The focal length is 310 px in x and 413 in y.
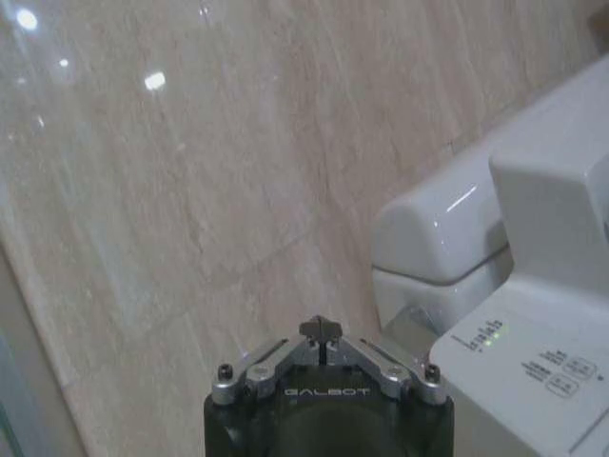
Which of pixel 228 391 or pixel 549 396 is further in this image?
pixel 549 396

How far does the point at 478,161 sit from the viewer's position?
344 millimetres

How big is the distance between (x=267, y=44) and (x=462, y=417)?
0.360 meters

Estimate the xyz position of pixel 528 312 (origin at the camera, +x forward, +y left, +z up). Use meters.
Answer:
(0.234, -0.172, -0.043)

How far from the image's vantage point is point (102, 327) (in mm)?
308

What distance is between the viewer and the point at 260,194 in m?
0.360

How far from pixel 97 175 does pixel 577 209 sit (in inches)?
16.44

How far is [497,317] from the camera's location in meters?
0.245

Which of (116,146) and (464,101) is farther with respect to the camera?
(464,101)

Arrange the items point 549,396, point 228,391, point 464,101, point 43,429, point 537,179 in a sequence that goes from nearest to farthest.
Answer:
1. point 228,391
2. point 549,396
3. point 537,179
4. point 43,429
5. point 464,101

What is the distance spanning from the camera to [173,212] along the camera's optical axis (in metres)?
0.336

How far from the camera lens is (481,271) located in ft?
1.006

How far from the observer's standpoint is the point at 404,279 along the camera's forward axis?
354mm

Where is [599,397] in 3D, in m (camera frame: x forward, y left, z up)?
(0.168, -0.163, -0.066)

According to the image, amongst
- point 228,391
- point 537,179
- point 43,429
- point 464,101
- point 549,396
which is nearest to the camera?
point 228,391

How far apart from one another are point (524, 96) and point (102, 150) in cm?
57.9

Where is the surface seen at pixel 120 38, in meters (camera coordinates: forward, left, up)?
(0.341, 0.208, 0.168)

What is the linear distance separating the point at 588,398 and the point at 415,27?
15.62 inches

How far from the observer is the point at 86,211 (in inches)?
12.42

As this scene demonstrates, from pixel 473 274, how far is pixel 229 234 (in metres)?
0.259

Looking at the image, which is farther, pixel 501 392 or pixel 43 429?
pixel 43 429

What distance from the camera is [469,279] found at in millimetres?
305

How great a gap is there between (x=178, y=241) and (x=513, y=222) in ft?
1.051
